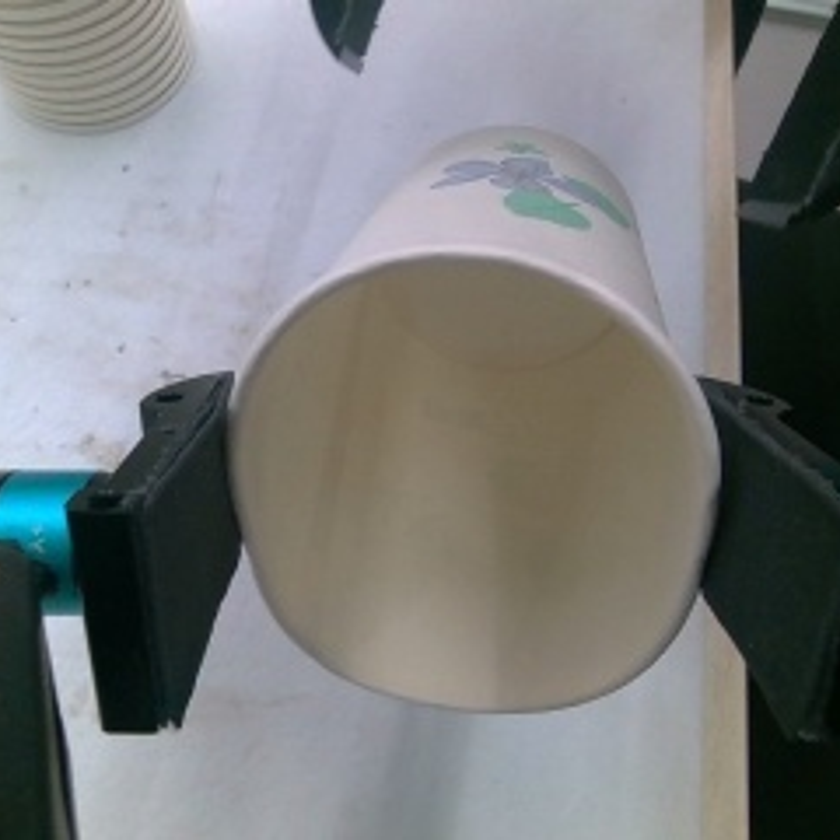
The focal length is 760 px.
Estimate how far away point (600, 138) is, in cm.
26.5
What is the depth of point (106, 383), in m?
0.236
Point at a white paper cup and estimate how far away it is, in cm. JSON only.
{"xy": [474, 442], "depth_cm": 14.8}
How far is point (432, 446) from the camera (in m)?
0.145
